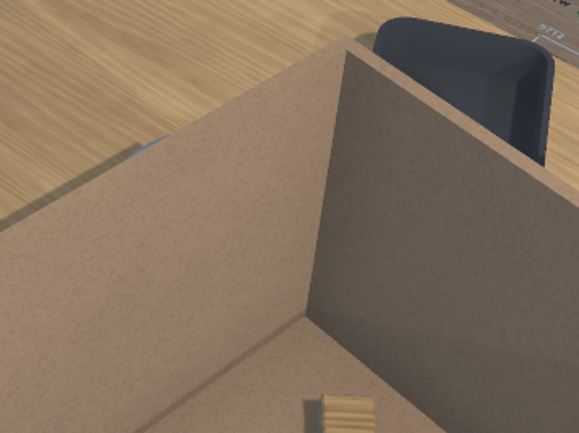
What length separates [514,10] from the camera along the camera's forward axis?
225.5 centimetres

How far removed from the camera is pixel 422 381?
0.601 meters

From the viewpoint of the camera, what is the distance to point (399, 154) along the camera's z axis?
0.536 m

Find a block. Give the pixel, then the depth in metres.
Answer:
(346,424), 0.585 metres

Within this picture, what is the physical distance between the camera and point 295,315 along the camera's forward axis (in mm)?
639

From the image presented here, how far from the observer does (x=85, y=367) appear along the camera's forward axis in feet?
1.708

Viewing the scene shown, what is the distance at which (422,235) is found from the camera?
1.805 ft

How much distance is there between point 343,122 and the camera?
55.2cm

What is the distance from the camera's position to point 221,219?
533 mm
